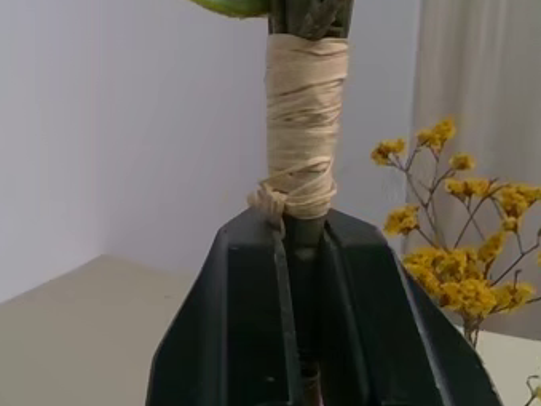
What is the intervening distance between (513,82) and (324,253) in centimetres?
134.9

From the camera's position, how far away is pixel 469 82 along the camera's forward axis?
134.0 centimetres

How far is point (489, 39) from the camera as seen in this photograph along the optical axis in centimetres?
130.9

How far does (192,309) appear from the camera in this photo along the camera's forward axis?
0.07 meters

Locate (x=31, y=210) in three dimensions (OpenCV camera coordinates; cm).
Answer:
(-31.2, 1.0, 80.1)

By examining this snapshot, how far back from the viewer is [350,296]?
73 mm

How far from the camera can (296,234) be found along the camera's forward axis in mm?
88

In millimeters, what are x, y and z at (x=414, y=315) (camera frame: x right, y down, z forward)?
(16, 12, 71)

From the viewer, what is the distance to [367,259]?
7.8cm

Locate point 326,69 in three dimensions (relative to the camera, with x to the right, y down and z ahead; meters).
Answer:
(0.008, -0.019, 0.088)

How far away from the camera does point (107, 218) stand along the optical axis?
3.118 ft

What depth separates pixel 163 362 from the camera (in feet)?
0.22

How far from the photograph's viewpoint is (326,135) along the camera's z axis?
9.0 centimetres
